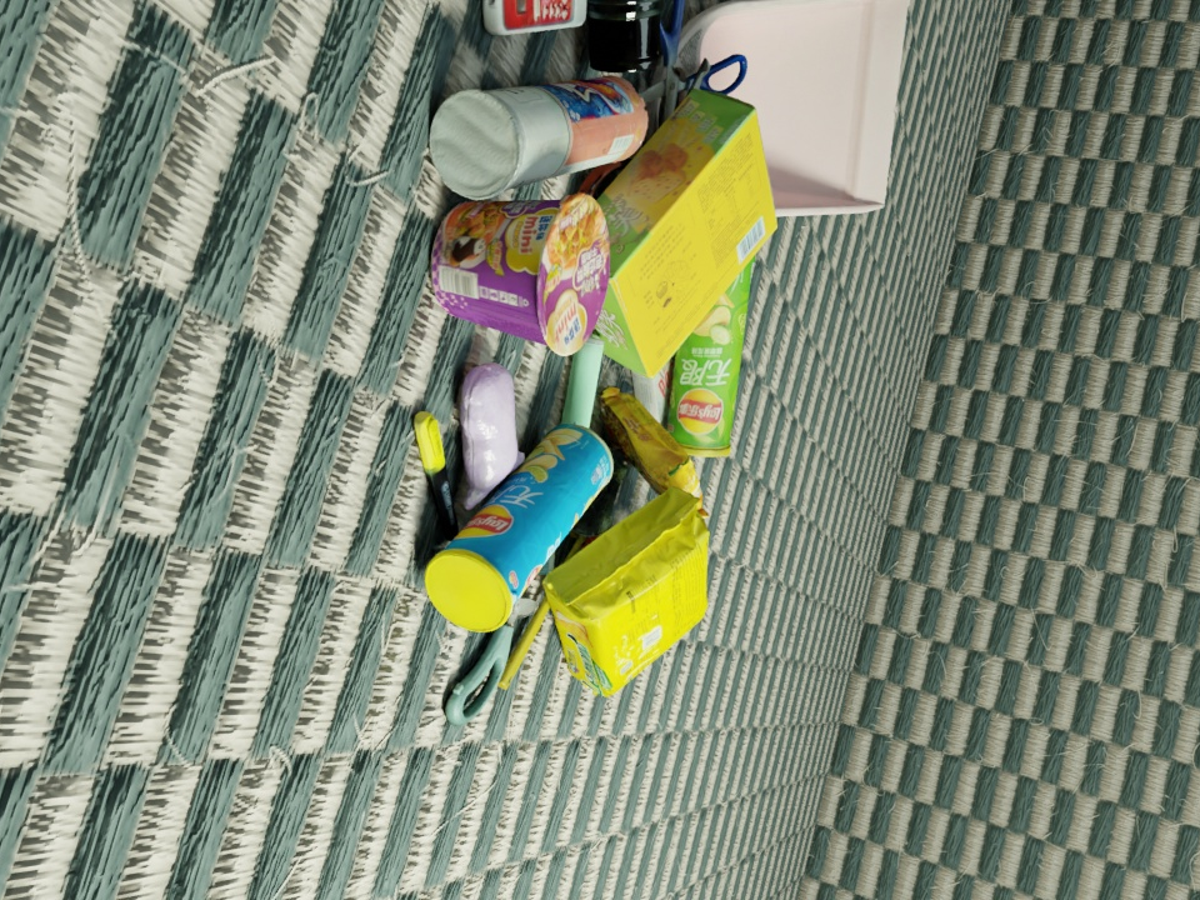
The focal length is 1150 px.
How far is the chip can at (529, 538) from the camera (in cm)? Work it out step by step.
Edges: (596, 434), (447, 620)
Actual size across the line of sight ≈ 19.2 cm
Size in the image = √((596 − 447)² + (620 − 434)²) = 238 px
Depth = focal length × actual size / size in the image = 1150 × 19.2 / 238 = 92.8 cm
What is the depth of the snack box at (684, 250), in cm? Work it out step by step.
Edges: (759, 127), (594, 330)
Actual size across the line of sight ≈ 23.4 cm
Size in the image = √((759 − 594)² + (330 − 127)²) = 262 px
Depth = focal length × actual size / size in the image = 1150 × 23.4 / 262 = 102.7 cm
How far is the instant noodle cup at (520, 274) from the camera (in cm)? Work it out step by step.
Edges: (430, 274), (609, 274)
Actual size across the line of sight ≈ 12.7 cm
Size in the image = 609 − 430 = 179 px
Depth = focal length × actual size / size in the image = 1150 × 12.7 / 179 = 81.6 cm
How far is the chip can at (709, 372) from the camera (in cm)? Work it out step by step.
Edges: (748, 264), (723, 457)
Actual size across the line of sight ≈ 19.9 cm
Size in the image = √((748 − 723)² + (457 − 264)²) = 195 px
Depth = focal length × actual size / size in the image = 1150 × 19.9 / 195 = 117.4 cm
